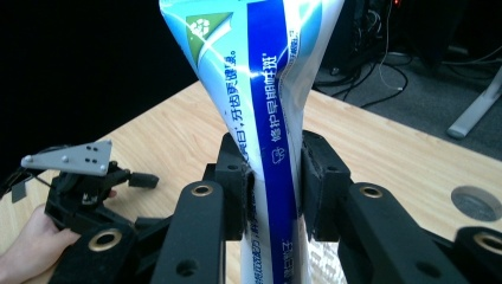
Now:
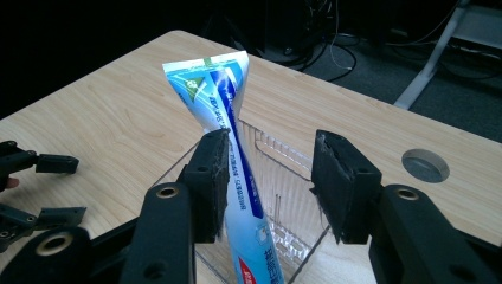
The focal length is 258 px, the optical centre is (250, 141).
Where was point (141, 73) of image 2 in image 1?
[205, 102]
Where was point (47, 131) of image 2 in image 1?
[132, 151]
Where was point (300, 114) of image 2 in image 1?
[348, 145]
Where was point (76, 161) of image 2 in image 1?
[157, 179]
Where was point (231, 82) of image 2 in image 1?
moved
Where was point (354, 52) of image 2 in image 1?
[405, 72]
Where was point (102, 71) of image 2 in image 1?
[173, 100]
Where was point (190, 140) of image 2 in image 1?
hidden
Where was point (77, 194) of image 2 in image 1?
[157, 206]
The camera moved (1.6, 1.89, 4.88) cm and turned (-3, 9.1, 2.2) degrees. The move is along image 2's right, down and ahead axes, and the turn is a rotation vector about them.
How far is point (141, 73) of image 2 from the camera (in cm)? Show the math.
Same point in image 1: (205, 102)
Lens distortion: small
Corrected for the turn = (205, 102) rotated by (3, -9.1, -2.2) degrees = (159, 89)
Shift in x = 159 − 141 = 18 px
Pixels from centre = 159 − 250 = -91 px
Depth = (focal length × move right − pixels from centre × move ahead) ÷ shift = (258 × 1.6 − (-91) × 4.88) ÷ 18 = (412.8 − (-444.08)) ÷ 18 = 856.88 ÷ 18 = 47.6 cm
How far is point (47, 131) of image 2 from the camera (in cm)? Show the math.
Same point in image 1: (132, 151)
Lens distortion: small
Corrected for the turn = (132, 151) rotated by (3, -9.1, -2.2) degrees = (79, 144)
Shift in x = 79 − 47 = 32 px
Pixels from centre = 79 − 250 = -171 px
Depth = (focal length × move right − pixels from centre × move ahead) ÷ shift = (258 × 1.6 − (-171) × 4.88) ÷ 32 = (412.8 − (-834.48)) ÷ 32 = 1247.28 ÷ 32 = 39.0 cm
